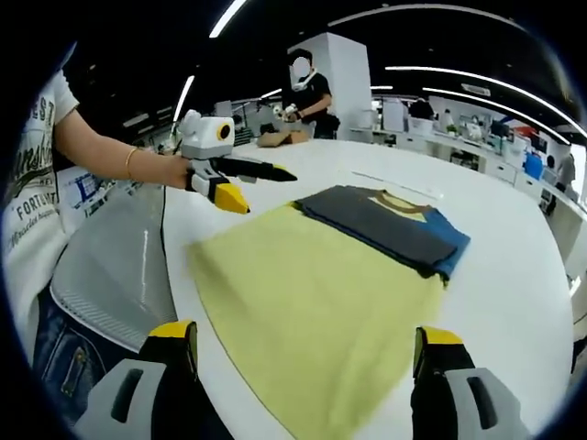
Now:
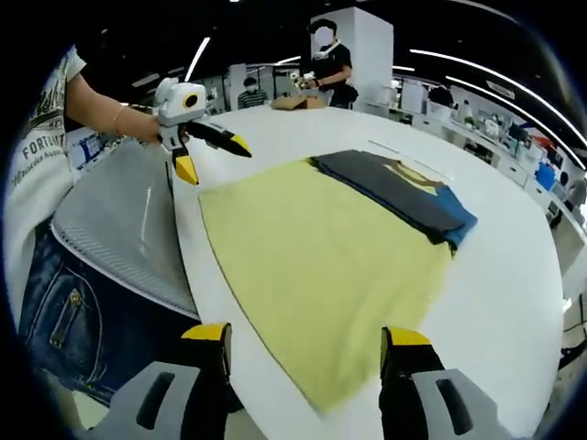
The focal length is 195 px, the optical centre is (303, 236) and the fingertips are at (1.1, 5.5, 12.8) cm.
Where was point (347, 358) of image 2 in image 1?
[338, 406]
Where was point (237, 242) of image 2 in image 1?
[225, 300]
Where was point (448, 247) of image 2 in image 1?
[439, 278]
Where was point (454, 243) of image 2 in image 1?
[446, 273]
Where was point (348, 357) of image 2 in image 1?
[339, 405]
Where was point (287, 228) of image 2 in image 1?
[273, 282]
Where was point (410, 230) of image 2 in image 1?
[398, 267]
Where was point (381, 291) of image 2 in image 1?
[370, 338]
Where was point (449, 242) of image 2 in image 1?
[441, 273]
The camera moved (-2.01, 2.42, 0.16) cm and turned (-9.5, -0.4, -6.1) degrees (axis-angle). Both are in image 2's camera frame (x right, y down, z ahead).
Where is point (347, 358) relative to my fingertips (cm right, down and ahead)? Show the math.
In image 1: (338, 406)
Lens distortion: too large to triangulate
Estimated depth ≈ 13.4 cm
Right of the camera ≈ 3.6 cm
Down from the camera ≈ 10.0 cm
Offset = (right, down, depth) − fingertips = (3.6, 10.0, 13.4) − (1.1, 5.5, 12.8) = (2.5, 4.5, 0.6) cm
Would the fingertips close on that exact spot? no
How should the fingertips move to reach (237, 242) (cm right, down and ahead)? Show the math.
In image 1: (225, 300)
Lens distortion: too large to triangulate
Estimated depth ≈ 23.1 cm
Right of the camera ≈ -8.2 cm
Down from the camera ≈ 0.8 cm
Offset = (right, down, depth) − fingertips = (-8.2, 0.8, 23.1) − (1.1, 5.5, 12.8) = (-9.3, -4.7, 10.3) cm
Would the fingertips close on that exact spot? no
